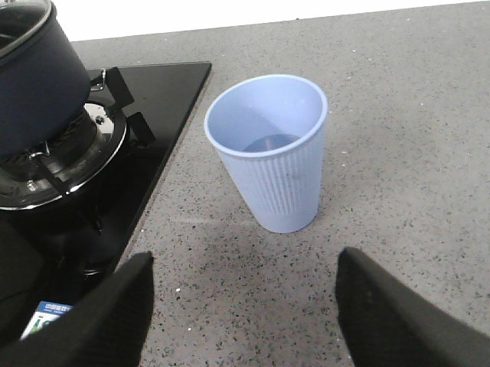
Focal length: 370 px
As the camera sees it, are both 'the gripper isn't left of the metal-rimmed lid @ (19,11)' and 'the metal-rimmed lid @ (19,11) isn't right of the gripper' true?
yes
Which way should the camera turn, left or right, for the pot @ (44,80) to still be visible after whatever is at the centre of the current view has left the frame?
left
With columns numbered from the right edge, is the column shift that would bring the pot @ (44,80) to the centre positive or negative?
negative
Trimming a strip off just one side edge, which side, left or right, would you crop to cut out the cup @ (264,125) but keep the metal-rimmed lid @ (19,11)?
right
